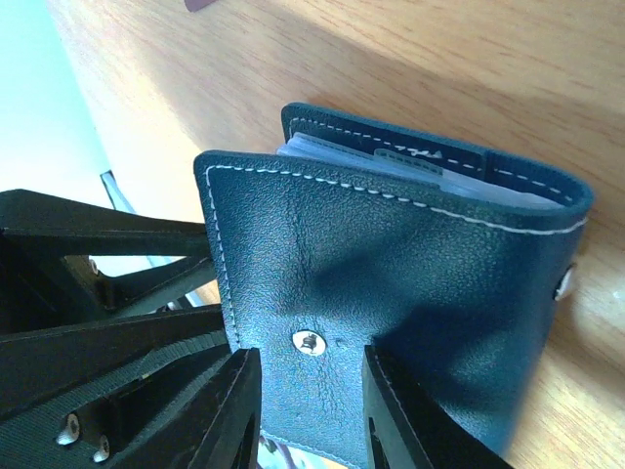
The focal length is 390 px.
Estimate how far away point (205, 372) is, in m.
0.124
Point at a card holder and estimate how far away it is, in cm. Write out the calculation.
Pixel: (350, 254)
Edge pixels: (214, 257), (545, 338)
Apparent size = √((545 - 214)² + (338 - 257)²) = 341 px
True size ≈ 7.7 cm
Distance from the camera = focal length × true size / apparent size = 390 × 7.7 / 341 = 8.8 cm
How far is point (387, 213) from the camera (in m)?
0.071
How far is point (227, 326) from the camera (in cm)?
11.2
